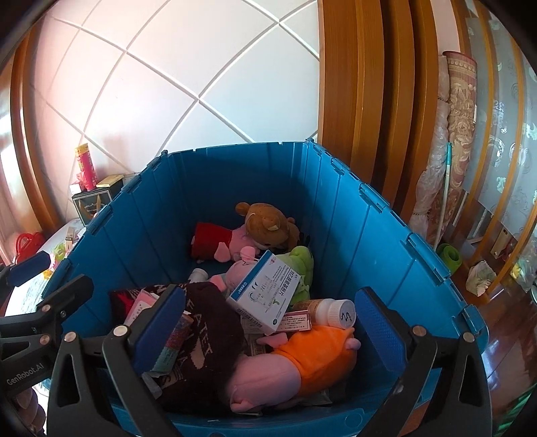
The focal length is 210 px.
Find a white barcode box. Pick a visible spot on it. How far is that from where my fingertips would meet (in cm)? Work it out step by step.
Where the fingertips would meet: at (269, 284), depth ~ 12.9 cm
White barcode box: at (261, 298), depth ~ 25.4 cm
Ahead = object depth - fingertip depth = 25.4 - 12.9 = 12.5 cm
Right of the fingertips ~ -0.9 cm
Down from the fingertips ~ 5.4 cm
Total distance = sqrt(ahead**2 + right**2 + down**2) = sqrt(12.5**2 + (-0.9)**2 + 5.4**2) = 13.6 cm
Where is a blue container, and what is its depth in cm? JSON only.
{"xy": [137, 243], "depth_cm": 30.3}
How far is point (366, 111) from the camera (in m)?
0.542
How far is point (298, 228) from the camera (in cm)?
58.0
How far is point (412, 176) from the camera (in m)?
0.684
